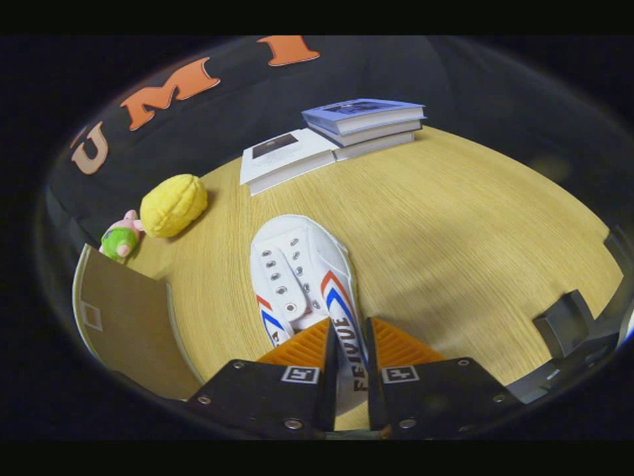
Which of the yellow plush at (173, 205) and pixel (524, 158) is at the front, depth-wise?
yellow plush at (173, 205)

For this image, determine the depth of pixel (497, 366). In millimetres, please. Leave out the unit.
85

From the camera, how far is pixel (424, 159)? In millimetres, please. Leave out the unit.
280

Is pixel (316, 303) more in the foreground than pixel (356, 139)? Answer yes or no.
yes

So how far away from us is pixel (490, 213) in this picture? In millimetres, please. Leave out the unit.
177

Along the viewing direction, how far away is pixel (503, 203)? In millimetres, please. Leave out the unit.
179

